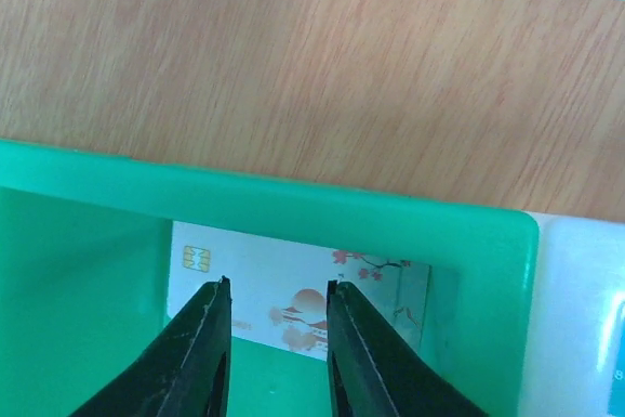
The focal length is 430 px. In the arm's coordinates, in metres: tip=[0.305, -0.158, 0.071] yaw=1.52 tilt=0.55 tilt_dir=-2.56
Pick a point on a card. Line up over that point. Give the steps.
Card: at (280, 276)
Spot straight below the gripper: (332, 251)
Gap right in the image ≈ -0.018 m
Gap up in the image ≈ -0.011 m
Image right, in the arm's axes = (cos(yaw), sin(yaw)) = (cos(1.52), sin(1.52)) = (0.051, 0.999)
Image up, in the arm's axes = (-sin(yaw), cos(yaw)) = (-0.999, 0.051)
Move = gap right · image right + gap up · image up = -0.018 · (0.051, 0.999) + (-0.011) · (-0.999, 0.051) = (0.010, -0.019) m
Target = tip + move = (0.305, -0.158) + (0.010, -0.019) = (0.315, -0.177) m
Distance to move = √(0.010² + (-0.019)²) = 0.021 m
Already lined up (within 0.02 m)? 0.021 ≥ 0.02, so no
